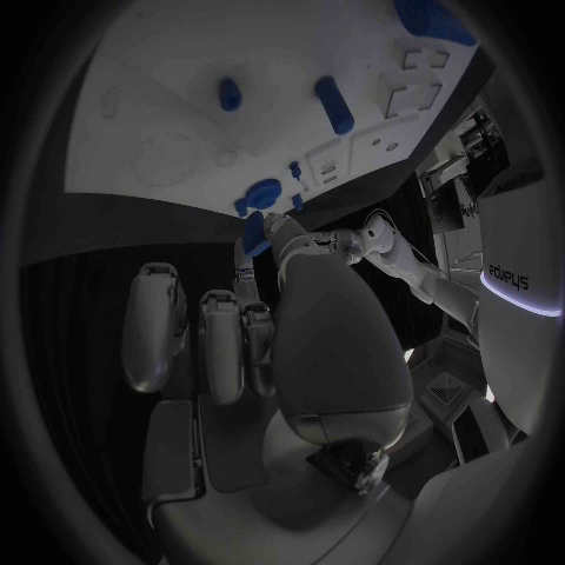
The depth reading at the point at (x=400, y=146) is 19.2 centimeters.
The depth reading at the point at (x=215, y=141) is 11.9 centimeters.
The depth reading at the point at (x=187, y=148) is 11.0 centimeters.
